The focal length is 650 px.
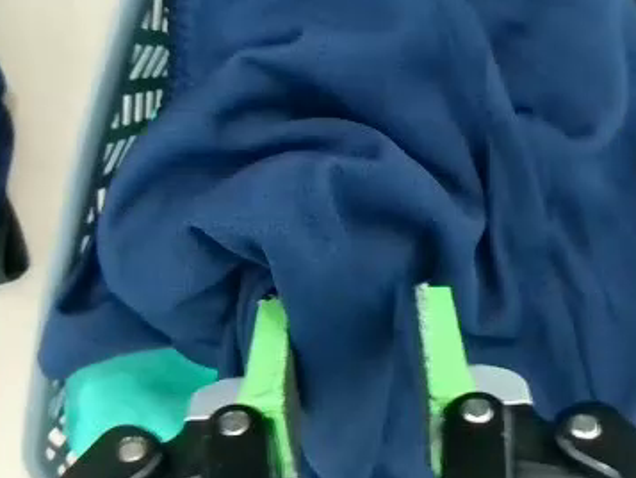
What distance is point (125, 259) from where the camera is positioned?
154 millimetres

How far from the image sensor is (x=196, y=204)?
0.15m

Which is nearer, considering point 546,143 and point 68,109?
point 546,143

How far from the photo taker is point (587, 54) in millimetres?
164

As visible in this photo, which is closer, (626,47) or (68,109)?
(626,47)

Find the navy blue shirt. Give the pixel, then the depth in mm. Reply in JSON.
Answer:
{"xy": [410, 107], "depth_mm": 151}

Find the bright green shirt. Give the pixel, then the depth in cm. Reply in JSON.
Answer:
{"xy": [138, 393], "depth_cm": 24.0}

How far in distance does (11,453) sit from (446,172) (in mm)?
361

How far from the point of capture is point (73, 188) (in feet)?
0.66

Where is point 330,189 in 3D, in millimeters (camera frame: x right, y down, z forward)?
(3, -10, 138)

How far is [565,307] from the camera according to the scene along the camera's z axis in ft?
0.60

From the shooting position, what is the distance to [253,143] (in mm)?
148

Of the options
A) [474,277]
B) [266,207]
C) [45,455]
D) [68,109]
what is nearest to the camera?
[266,207]

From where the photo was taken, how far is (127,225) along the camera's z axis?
0.15m

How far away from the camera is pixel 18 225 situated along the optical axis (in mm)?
334

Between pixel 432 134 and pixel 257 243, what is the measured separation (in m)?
0.05

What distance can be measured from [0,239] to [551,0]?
29.5cm

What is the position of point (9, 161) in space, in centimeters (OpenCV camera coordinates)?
(-16.8, -3.9, 32.5)

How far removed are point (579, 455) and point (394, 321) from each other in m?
0.06
